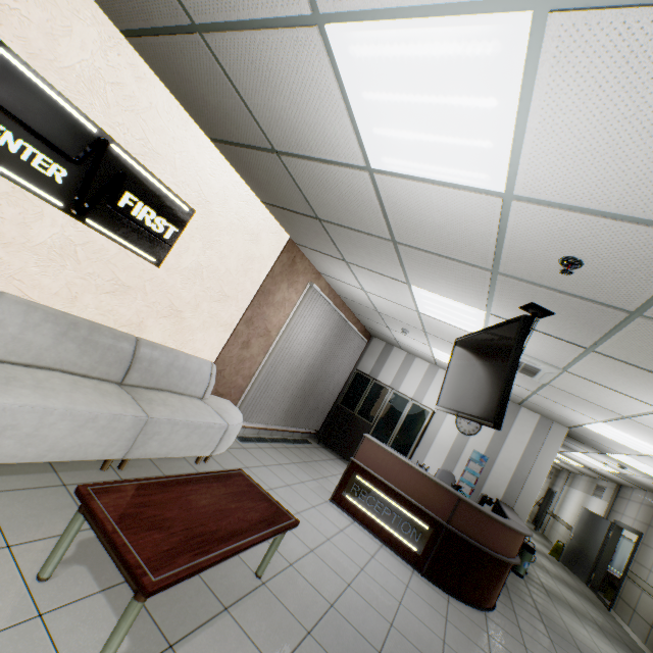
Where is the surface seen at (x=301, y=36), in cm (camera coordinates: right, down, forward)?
(-13, -155, 174)

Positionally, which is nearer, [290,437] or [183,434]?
[183,434]

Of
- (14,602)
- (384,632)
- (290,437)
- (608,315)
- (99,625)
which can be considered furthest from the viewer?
(290,437)

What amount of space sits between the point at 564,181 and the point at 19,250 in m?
3.79

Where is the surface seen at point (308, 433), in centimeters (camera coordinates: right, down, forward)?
(-47, 282, 865)

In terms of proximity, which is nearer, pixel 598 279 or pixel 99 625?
pixel 99 625

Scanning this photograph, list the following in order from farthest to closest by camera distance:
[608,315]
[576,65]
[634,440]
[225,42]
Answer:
1. [634,440]
2. [608,315]
3. [225,42]
4. [576,65]

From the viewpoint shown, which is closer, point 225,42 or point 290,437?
point 225,42

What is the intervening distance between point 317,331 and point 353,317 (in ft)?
5.62

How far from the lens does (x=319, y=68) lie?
1870 millimetres

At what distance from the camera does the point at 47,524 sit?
7.18 feet

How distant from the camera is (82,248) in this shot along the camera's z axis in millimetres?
2926

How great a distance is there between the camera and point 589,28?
1127mm

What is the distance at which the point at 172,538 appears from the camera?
190cm

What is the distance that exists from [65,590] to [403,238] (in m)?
3.51

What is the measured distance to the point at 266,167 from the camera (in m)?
3.32

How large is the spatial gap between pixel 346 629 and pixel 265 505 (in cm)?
123

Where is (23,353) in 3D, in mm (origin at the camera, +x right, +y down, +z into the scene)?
(-2434, 218, 2627)

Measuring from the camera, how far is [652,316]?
2330 millimetres

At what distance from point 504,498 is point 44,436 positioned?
8210mm

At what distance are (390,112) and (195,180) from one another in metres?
2.42

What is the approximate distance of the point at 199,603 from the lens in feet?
7.38

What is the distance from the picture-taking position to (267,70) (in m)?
2.09
